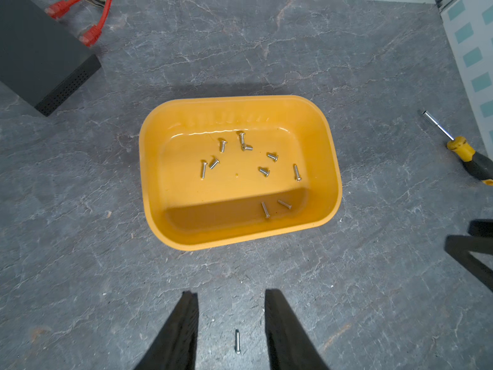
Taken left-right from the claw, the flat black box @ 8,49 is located 270 millimeters to the left.
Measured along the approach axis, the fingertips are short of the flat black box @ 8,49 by 239 millimeters.
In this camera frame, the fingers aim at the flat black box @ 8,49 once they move up.
